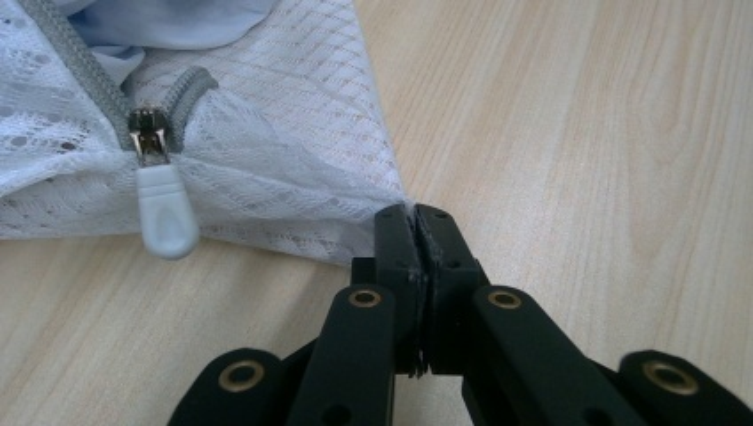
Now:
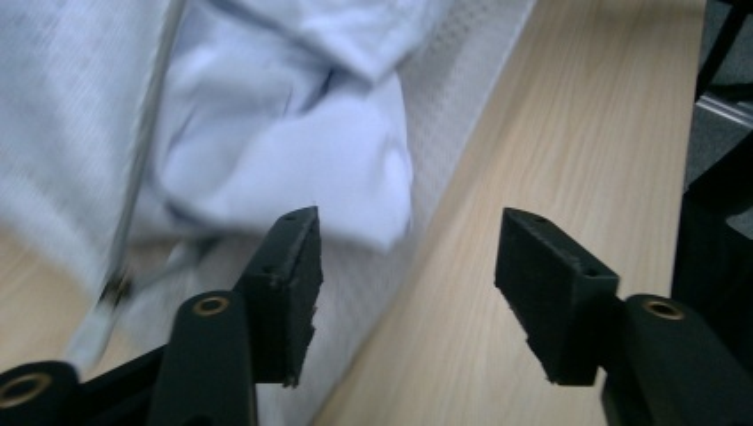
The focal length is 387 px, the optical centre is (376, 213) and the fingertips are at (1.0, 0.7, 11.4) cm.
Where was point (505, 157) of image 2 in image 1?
[603, 62]
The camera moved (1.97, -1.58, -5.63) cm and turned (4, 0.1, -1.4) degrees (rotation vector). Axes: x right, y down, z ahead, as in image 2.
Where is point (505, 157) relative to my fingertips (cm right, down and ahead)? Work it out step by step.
Match in image 1: (603, 62)
Lens distortion: small
Corrected for the turn = (603, 62) rotated by (-4, -0.1, 1.4) degrees = (600, 98)
Parallax in x = 600 − 505 = 95 px
Pixels from centre = 600 − 376 = 224 px
Depth = (focal length × move right − pixels from centre × move ahead) ÷ parallax = (387 × 1.97 − 224 × (-5.63)) ÷ 95 = (762.39 − (-1261.12)) ÷ 95 = 2023.51 ÷ 95 = 21.3 cm
Right of the camera = (x − centre x) × depth ÷ focal length = (505 − 376) × 21.3 ÷ 387 = 7.1 cm
Down from the camera = (y − centre y) × depth ÷ focal length = (157 − 213) × 21.3 ÷ 387 = -3.1 cm
Offset = (right, down, depth) − fingertips = (7.1, -3.1, 21.3) − (1.0, 0.7, 11.4) = (6.1, -3.8, 9.9) cm
Would closing now pinch that exact spot? no
